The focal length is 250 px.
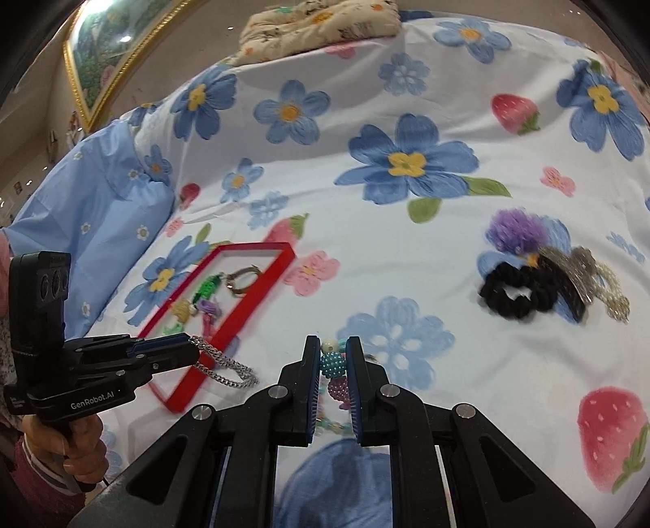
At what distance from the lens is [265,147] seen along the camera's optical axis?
1.777 ft

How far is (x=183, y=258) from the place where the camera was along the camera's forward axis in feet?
1.706

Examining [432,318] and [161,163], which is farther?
[161,163]

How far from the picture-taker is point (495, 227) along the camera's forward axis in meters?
0.256

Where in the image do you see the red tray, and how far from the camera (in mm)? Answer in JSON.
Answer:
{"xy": [252, 245], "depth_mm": 420}

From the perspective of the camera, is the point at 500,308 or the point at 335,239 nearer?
the point at 500,308

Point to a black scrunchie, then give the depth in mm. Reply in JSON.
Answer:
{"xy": [516, 293], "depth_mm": 193}

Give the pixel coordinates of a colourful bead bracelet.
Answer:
(333, 363)

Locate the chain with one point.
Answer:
(227, 363)

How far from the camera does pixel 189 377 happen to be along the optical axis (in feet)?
0.770

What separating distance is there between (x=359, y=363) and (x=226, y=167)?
2.256 feet

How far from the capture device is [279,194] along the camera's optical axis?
528mm

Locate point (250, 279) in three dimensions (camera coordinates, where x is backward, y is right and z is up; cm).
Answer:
(-38.1, -12.6, -0.1)

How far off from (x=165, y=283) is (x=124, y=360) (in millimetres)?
433

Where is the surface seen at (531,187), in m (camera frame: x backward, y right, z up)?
(-0.301, 0.343, 0.156)

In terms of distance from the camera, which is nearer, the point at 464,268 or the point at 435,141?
the point at 464,268

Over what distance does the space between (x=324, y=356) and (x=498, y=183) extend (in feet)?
1.341

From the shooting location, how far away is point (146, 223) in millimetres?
632

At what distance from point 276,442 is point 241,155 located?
0.668 m

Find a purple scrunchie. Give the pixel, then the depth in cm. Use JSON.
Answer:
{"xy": [514, 229], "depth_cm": 23.4}

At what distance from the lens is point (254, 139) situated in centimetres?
53.2

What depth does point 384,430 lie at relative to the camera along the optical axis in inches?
2.53
